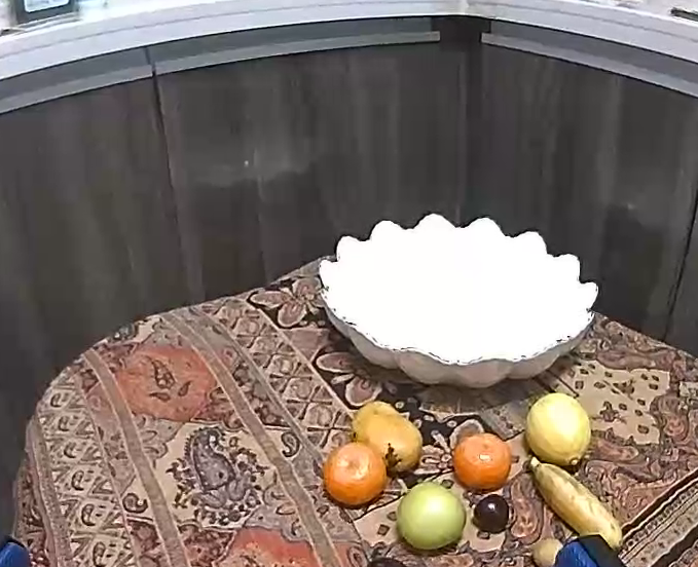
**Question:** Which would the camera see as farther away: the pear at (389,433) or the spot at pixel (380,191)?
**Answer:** The spot at pixel (380,191)

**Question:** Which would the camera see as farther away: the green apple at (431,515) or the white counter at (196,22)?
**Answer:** The white counter

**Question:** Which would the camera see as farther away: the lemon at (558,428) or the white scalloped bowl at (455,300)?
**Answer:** The white scalloped bowl

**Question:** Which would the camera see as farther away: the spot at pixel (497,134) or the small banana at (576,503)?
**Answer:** The spot at pixel (497,134)

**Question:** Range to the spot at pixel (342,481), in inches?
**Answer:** Approximately 17.6 in

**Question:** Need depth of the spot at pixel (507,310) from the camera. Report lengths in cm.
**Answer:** Approximately 68.9 cm

